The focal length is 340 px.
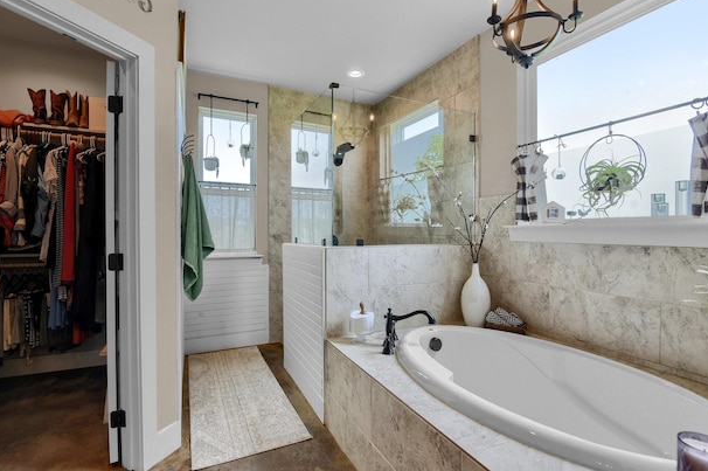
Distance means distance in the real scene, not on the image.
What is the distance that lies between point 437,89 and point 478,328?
2103 mm

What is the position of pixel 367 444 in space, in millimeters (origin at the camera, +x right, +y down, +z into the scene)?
(62, 965, 1573)

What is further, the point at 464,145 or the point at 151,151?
the point at 464,145

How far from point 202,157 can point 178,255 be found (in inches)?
66.8

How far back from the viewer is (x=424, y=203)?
287 centimetres

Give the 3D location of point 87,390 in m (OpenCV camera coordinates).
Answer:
(-1.92, 1.12, 2.43)

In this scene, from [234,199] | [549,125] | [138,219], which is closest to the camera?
[138,219]

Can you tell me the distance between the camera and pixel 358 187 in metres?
2.77

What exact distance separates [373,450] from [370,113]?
7.67ft

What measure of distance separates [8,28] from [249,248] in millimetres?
2387

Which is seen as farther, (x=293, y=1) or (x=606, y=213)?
(x=293, y=1)

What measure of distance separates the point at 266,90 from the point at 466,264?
2609 millimetres

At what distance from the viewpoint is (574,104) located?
2.08 m

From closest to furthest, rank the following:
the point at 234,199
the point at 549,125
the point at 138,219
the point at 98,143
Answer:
1. the point at 138,219
2. the point at 549,125
3. the point at 98,143
4. the point at 234,199

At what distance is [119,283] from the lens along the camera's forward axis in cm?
165

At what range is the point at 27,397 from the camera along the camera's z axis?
2.30 m

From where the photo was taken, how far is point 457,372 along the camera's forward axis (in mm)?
2070

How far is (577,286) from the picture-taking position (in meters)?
2.00

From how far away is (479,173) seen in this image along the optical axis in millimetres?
2650

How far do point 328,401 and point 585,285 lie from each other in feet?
5.37

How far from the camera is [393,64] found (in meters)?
3.09

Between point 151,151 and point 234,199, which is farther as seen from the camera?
point 234,199

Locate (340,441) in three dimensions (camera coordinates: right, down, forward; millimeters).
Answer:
(-73, 1118, 1853)
